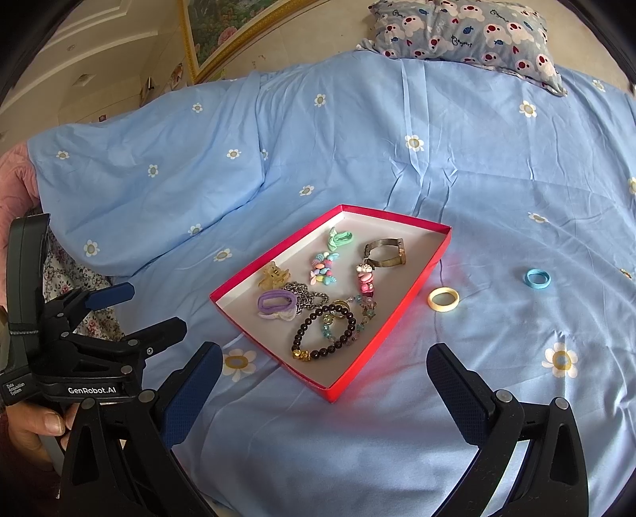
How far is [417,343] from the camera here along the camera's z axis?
208mm

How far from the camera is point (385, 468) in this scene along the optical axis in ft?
0.39

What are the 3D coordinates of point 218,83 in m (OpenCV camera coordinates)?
(-0.455, -0.833, 0.763)

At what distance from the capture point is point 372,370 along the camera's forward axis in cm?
19.9

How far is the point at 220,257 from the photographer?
49.1 centimetres

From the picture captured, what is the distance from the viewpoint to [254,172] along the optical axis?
782mm

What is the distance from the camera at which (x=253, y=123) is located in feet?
2.54

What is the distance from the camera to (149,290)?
447 millimetres

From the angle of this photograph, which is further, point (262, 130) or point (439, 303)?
point (262, 130)

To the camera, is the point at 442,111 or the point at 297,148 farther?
the point at 297,148

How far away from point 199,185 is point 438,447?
840 millimetres

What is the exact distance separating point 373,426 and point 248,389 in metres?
0.12

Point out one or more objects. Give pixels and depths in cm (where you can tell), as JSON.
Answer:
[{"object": "yellow ring", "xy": [443, 298]}, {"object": "shallow red box", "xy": [421, 278], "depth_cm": 25.3}, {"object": "purple hair tie", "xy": [276, 300]}, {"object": "blue ring", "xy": [537, 277]}, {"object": "patterned pillow", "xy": [469, 31]}, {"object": "watch", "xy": [383, 252], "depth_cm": 34.0}]

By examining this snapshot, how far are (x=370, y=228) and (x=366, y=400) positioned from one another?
29.0 cm

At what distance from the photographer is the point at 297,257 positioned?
37.7cm

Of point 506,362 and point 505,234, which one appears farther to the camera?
point 505,234

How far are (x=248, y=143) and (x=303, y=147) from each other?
0.24 metres

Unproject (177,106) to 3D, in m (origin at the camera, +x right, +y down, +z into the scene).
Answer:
(-0.547, -0.631, 0.645)
